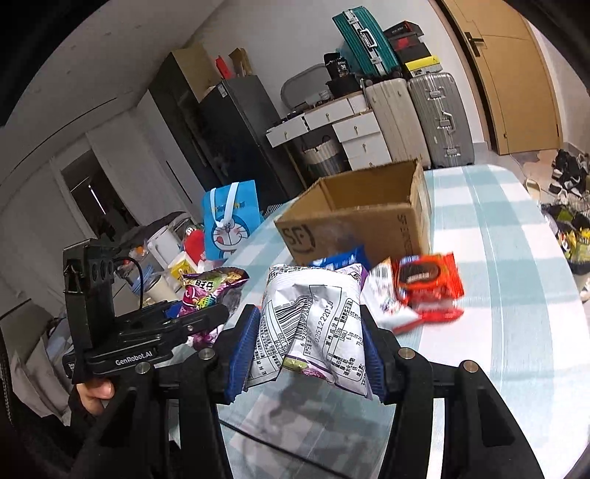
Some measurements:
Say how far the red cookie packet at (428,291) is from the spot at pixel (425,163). 178 cm.
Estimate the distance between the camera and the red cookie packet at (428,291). 21 cm.
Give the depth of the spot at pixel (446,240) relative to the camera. 31 cm.
